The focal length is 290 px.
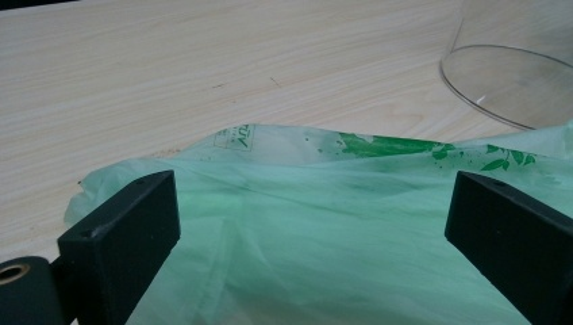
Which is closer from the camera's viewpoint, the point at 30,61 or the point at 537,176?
the point at 537,176

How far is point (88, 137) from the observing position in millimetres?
200

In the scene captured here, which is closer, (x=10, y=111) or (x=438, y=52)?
(x=10, y=111)

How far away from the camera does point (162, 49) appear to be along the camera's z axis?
285mm

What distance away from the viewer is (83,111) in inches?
8.61

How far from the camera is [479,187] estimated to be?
0.083 m

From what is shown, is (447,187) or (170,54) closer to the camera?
(447,187)

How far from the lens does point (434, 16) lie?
1.178ft

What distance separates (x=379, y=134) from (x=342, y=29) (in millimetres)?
175

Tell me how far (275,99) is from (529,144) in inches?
7.04

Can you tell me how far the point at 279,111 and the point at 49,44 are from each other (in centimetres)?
25.1

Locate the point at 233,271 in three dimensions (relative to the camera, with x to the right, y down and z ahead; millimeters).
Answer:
(-25, 51, 138)

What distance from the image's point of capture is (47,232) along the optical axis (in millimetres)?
152

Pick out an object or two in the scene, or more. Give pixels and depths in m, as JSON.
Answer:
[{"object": "bag", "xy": [325, 224], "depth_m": 0.153}]

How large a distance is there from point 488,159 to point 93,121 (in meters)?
0.260

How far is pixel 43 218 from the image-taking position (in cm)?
15.8

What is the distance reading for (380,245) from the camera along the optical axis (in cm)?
15.0

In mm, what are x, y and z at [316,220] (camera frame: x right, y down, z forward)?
(16, 30, 155)
